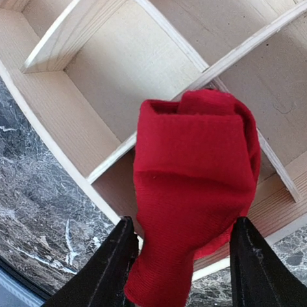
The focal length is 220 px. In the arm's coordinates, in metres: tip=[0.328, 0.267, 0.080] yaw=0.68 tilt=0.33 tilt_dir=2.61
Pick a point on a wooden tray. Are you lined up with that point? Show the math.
Wooden tray: at (306, 93)
Spot straight below the gripper: (185, 230)
Gap right in the picture: about 0.065 m
Gap up in the picture: about 0.052 m
Picture right, in the arm's axes = (cos(yaw), sin(yaw)) = (cos(0.68), sin(0.68)) = (0.778, 0.629)
Picture up, in the arm's axes = (-sin(yaw), cos(yaw)) = (-0.629, 0.778)
Move = gap right * picture right + gap up * picture up = 0.065 * (0.778, 0.629) + 0.052 * (-0.629, 0.778) = (0.018, 0.081) m
Goal = tip + move = (0.328, 0.267) + (0.018, 0.081) = (0.346, 0.348) m
Distance to move = sqrt(0.018^2 + 0.081^2) = 0.083 m
Lined up (within 0.02 m)? 0.083 >= 0.02, so no
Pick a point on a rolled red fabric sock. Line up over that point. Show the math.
Rolled red fabric sock: at (195, 158)
Spot straight below the gripper: (185, 230)
Gap right in the picture: about 0.003 m
Gap up in the picture: about 0.029 m
Picture right, in the arm's axes = (cos(yaw), sin(yaw)) = (cos(0.68), sin(0.68)) = (0.778, 0.629)
Picture up, in the arm's axes = (-sin(yaw), cos(yaw)) = (-0.629, 0.778)
Move = gap right * picture right + gap up * picture up = 0.003 * (0.778, 0.629) + 0.029 * (-0.629, 0.778) = (-0.016, 0.024) m
Goal = tip + move = (0.328, 0.267) + (-0.016, 0.024) = (0.312, 0.291) m
Distance to move = sqrt((-0.016)^2 + 0.024^2) = 0.029 m
Lined up to begin with (within 0.02 m)? 0.029 >= 0.02, so no
